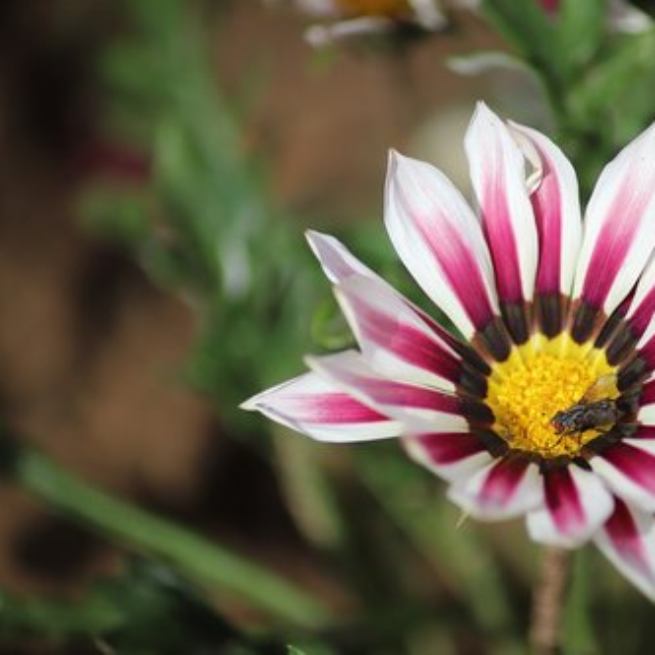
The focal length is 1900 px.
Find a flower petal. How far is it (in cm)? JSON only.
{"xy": [502, 205], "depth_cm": 23.2}
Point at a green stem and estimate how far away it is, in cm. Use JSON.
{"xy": [168, 539], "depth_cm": 30.8}
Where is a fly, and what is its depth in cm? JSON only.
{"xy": [591, 410], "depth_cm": 23.1}
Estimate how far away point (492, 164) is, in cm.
23.0
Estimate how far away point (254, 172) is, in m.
0.349
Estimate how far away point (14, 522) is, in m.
0.375
